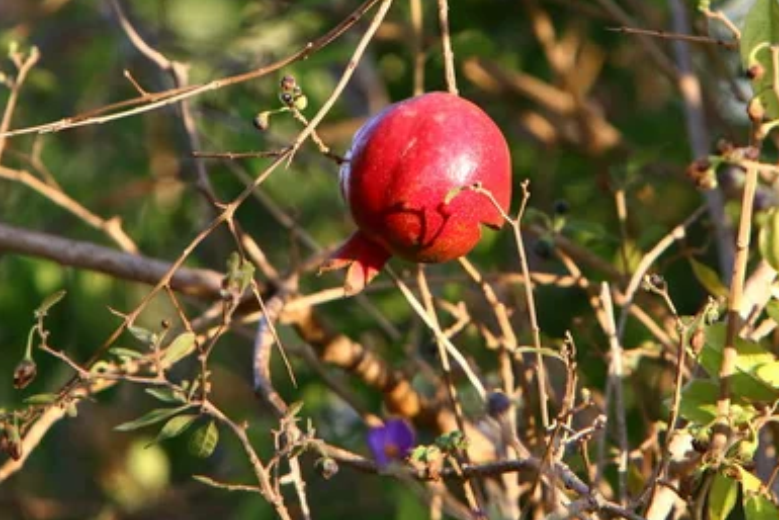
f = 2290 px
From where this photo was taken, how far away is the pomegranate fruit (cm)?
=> Approximately 94.5 centimetres
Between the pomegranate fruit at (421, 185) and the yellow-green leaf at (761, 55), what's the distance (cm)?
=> Approximately 15.2 centimetres
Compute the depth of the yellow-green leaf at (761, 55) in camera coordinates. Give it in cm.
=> Approximately 95.5 centimetres
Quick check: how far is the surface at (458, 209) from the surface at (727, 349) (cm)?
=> Approximately 12.5 centimetres
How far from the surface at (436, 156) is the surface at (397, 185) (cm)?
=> Approximately 2.0 centimetres
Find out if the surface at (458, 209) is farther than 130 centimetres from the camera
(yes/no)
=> No
